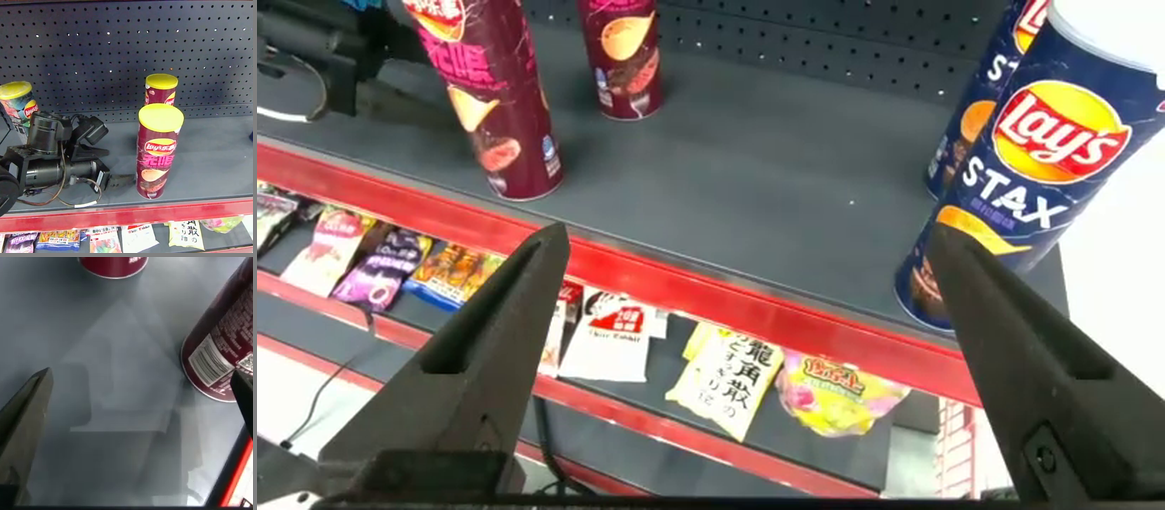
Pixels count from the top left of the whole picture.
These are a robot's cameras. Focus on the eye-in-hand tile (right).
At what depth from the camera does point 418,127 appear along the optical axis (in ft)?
1.527

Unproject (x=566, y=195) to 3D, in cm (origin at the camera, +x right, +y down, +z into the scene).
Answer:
(-12.1, -5.3, 40.2)

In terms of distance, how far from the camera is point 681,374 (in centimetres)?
73.3

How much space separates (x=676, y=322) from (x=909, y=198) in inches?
18.56

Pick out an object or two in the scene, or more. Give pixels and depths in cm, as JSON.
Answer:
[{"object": "maroon cans", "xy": [489, 98], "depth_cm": 31.5}, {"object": "blue can", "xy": [1030, 169], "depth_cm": 21.2}]

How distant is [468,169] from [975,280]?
0.430m

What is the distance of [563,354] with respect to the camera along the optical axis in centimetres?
74.6

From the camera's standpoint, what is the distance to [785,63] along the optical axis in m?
0.524

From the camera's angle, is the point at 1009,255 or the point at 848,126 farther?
the point at 848,126

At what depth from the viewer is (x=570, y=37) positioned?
1.896ft

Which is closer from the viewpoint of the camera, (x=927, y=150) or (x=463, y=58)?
(x=463, y=58)

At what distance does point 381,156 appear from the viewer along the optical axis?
0.437m

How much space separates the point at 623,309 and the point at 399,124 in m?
0.397

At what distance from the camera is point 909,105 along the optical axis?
49.7cm

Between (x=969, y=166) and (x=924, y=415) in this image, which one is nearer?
(x=969, y=166)

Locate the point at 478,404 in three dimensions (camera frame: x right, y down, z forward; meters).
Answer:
(-0.039, 0.025, 0.081)

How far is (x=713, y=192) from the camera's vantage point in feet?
1.333

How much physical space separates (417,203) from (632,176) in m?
0.187
